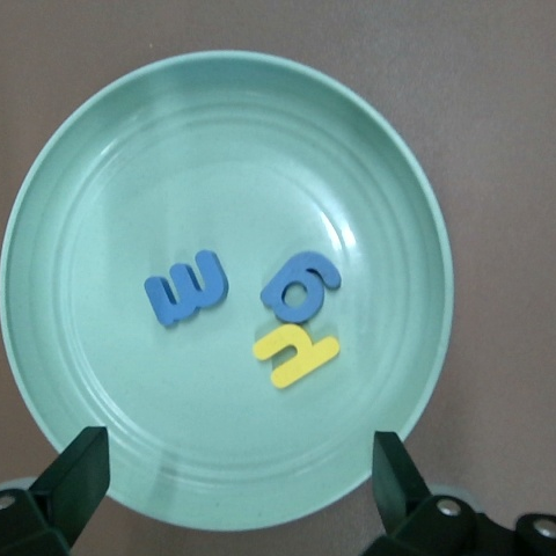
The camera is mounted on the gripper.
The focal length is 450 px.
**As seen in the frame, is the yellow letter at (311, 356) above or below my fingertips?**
Above

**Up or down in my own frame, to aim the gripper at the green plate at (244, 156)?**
Up

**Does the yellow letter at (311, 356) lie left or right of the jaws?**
Right

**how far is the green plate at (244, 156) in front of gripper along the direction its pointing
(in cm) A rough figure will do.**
5 centimeters

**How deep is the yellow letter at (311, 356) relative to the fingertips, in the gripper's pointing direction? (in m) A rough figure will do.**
0.03 meters

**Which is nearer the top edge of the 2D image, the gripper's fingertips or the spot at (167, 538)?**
The gripper's fingertips

